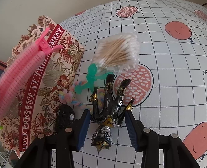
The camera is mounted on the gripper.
Query: Estimate how far the small black toy car at <64, 117> lies from pixel <115, 79> in the physical scene. Use a full sentence.
Result: Pixel <115, 79> and the small black toy car at <64, 117> are 0.104 m apart.
Query: How far from the camera would you say the small black toy car at <64, 117> is? Use a full sentence.
Result: From where the picture was taken, the small black toy car at <64, 117> is about 0.140 m away.
Query: is pixel <114, 145> further away than 0.05 m from cam
Result: yes
Query: Which lies at the greater depth: pixel <170, 117> or pixel <63, 112>? Use a full sentence.
Result: Of pixel <170, 117> and pixel <63, 112>, the one sitting further away is pixel <63, 112>.
Query: How far is pixel <174, 127> from where the picture was taken? Tell me briefly.
Result: In camera coordinates, pixel <174, 127> has a depth of 0.096 m.
Query: depth of pixel <107, 54>
Tell me briefly.
Result: Along the camera's viewing axis, pixel <107, 54> is 0.143 m out.
Query: Distance of pixel <114, 145> relative to pixel <174, 127>? Use a full sentence.
Result: A string stretched from pixel <174, 127> to pixel <114, 145> would measure 0.093 m.
Query: What's the distance from my viewpoint to pixel <72, 49>? Use a full sentence.
Result: Seen from the camera, pixel <72, 49> lies at a depth of 0.173 m.
